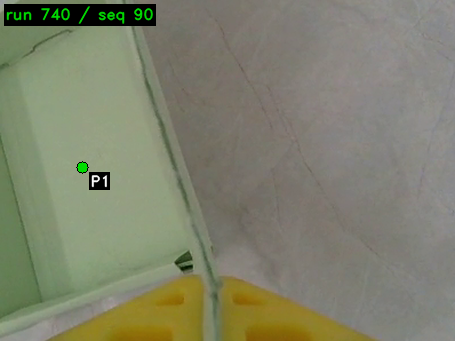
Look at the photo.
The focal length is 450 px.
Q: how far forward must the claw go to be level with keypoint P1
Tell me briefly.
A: Still 5.6 inches.
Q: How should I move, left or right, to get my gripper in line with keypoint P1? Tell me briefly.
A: Left, no doubt.
